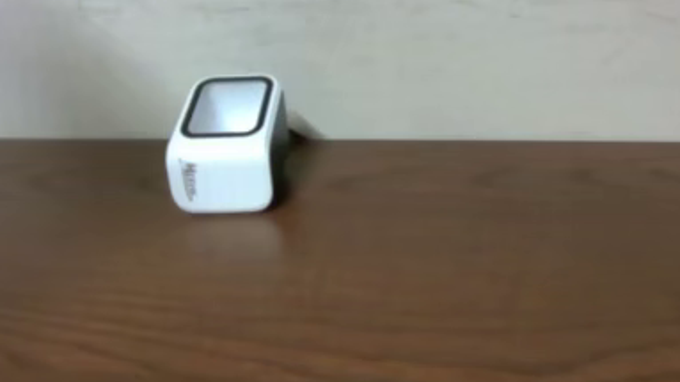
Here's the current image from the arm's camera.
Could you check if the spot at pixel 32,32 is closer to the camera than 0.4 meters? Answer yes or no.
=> No
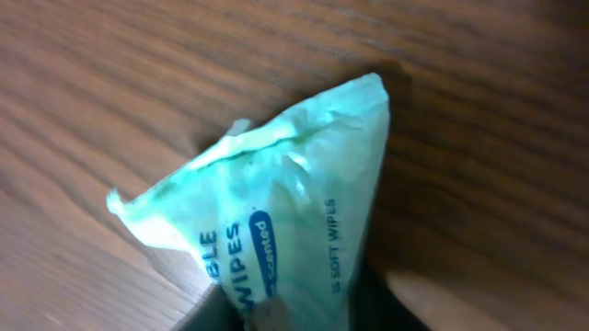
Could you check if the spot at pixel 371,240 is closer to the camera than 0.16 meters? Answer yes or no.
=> Yes
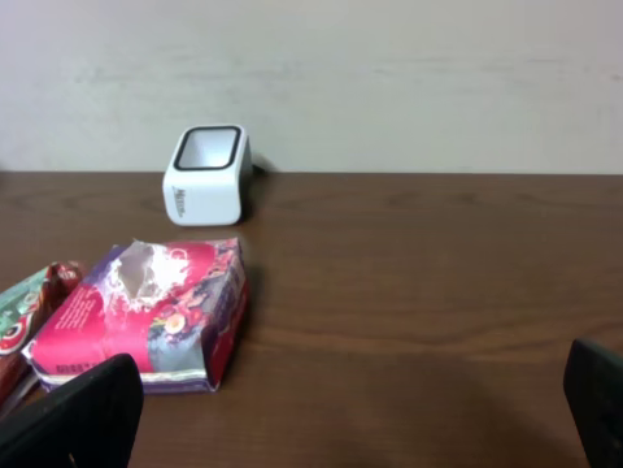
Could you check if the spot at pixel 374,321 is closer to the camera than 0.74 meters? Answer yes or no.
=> Yes
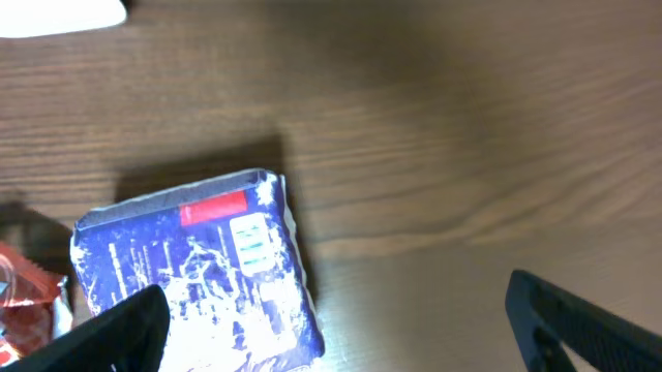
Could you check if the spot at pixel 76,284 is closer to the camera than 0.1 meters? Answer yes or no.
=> No
